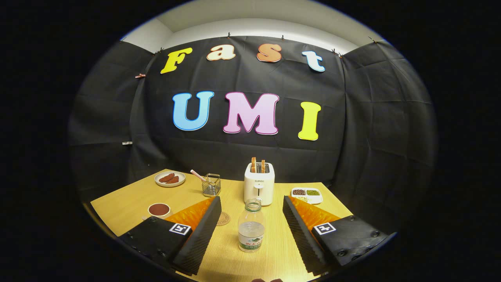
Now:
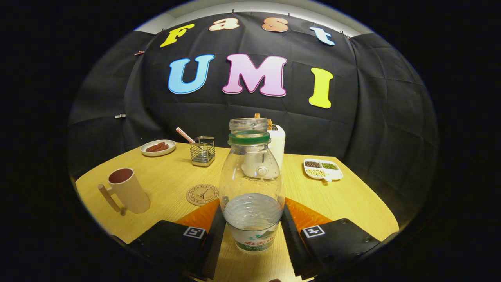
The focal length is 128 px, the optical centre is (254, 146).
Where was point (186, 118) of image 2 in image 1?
[191, 152]
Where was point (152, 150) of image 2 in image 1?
[165, 181]
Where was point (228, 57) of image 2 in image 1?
[227, 95]
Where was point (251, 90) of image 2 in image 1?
[248, 130]
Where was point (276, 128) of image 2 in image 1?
[268, 169]
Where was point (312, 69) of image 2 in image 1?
[302, 103]
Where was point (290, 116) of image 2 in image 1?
[281, 151]
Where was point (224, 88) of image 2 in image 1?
[225, 128]
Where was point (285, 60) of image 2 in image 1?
[277, 97]
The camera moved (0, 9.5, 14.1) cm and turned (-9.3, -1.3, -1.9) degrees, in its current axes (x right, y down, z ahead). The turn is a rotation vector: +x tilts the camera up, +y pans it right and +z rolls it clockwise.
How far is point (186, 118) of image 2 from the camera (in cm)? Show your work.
Same point in image 1: (191, 152)
Lens distortion: too large to triangulate
Depth ≈ 70.0 cm
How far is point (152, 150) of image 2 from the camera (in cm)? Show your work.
Same point in image 1: (165, 181)
Lens distortion: too large to triangulate
Depth ≈ 52.1 cm
